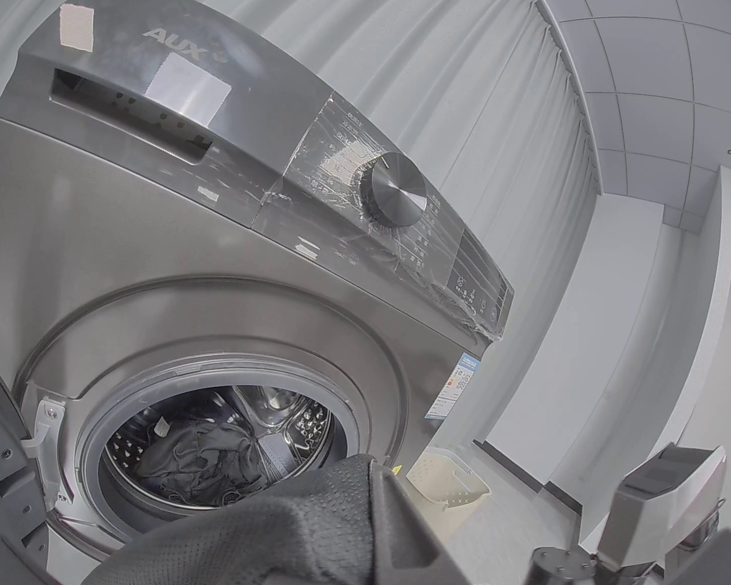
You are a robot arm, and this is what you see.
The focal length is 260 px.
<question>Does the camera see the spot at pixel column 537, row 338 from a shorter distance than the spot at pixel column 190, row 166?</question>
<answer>No.</answer>
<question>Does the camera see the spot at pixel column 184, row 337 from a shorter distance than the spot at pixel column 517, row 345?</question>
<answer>Yes.</answer>
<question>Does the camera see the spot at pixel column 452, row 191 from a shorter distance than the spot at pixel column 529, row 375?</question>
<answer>Yes.</answer>
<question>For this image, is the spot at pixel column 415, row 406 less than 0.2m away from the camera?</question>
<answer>No.</answer>
